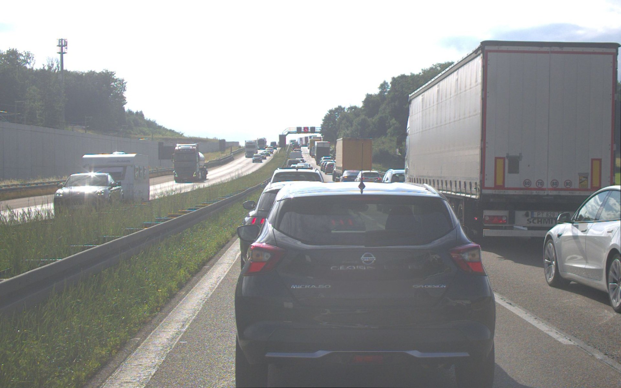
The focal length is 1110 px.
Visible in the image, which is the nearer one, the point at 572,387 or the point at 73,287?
the point at 572,387

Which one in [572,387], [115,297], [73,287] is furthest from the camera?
[115,297]

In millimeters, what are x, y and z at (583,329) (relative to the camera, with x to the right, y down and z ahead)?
(2752, 1385, 11077)

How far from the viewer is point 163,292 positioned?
531 inches

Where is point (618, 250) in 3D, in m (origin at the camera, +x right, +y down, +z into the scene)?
(3.49, 0.67, 12.46)

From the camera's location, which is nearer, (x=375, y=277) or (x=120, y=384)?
(x=375, y=277)

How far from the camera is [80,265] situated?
10.4 m

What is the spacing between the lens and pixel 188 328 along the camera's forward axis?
11066 millimetres

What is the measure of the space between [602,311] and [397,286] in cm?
606

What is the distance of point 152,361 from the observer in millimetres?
9019

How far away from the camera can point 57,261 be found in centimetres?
992

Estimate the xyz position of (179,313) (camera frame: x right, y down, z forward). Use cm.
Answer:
(-142, 135, 1218)

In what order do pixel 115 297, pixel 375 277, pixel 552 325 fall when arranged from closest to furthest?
pixel 375 277 → pixel 115 297 → pixel 552 325

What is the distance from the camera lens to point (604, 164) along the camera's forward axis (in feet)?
68.2

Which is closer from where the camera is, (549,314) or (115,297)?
(115,297)

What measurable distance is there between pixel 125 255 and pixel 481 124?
1038 centimetres

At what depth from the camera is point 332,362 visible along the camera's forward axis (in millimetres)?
7010

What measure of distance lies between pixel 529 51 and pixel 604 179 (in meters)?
2.77

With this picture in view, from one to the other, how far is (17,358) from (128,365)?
1592 millimetres

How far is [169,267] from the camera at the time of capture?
1464cm

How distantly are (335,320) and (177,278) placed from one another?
26.8ft

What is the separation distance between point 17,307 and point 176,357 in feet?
5.19

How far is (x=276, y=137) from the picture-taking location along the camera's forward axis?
7234mm
